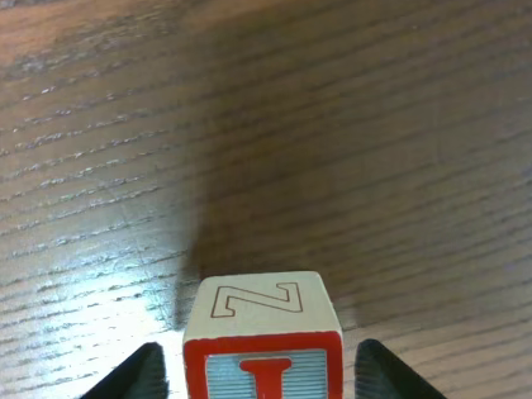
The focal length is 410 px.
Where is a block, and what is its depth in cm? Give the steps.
Location: (262, 342)
Opposite edges: (185, 362), (341, 362)
Size in the image = 341 - 185 = 156 px
Physical size ≈ 2.7 cm
Distance from the camera = focal length · physical size / size in the image = 410 · 2.7 / 156 = 7.1 cm
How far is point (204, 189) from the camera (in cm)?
9.6
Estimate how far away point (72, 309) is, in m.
0.104
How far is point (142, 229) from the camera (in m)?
0.099
